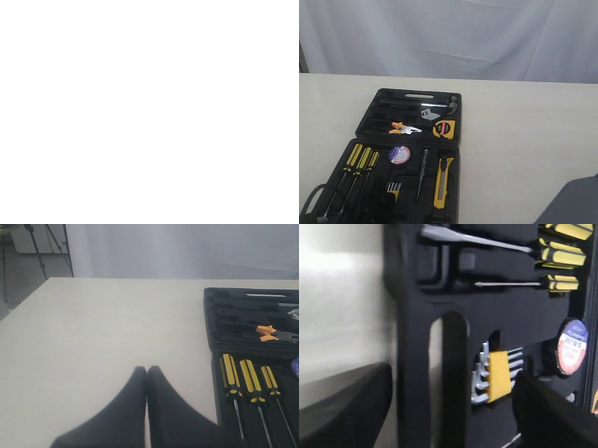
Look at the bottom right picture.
* **vertical error from the gripper axis to the toolbox located at (411, 364), wrist view (cm; use signs: + is down):** -2.0
* **the tape roll located at (572, 345) L-R distance from jaws (cm; positive means left):** -11.2
* **the toolbox located at (411, 364) left-right relation to gripper:** left
* **measured depth of the toolbox located at (411, 364) (cm):** 10.7
